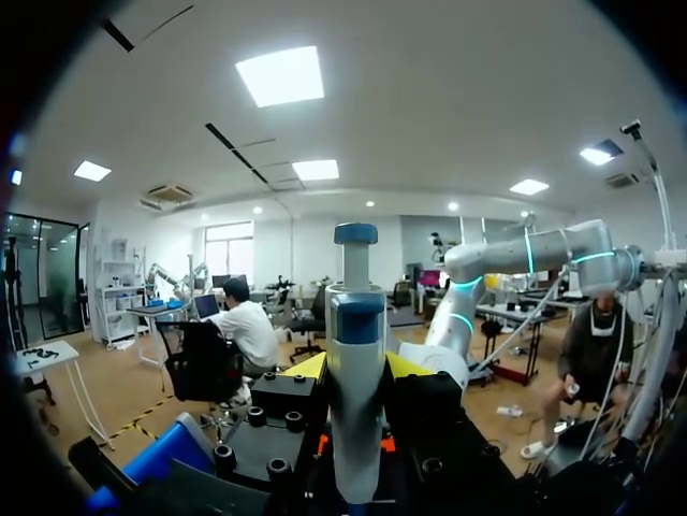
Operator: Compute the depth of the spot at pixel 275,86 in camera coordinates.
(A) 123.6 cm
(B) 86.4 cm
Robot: (A)
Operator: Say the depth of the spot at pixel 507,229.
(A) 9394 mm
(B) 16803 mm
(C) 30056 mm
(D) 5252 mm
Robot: (D)
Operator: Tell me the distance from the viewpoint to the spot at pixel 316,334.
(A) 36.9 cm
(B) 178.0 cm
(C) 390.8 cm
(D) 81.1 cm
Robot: (C)
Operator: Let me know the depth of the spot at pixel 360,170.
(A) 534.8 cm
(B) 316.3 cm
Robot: (B)
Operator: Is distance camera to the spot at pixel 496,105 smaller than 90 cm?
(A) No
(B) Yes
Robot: (A)
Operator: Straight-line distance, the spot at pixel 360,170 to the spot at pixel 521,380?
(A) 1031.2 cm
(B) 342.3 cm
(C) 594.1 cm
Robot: (B)
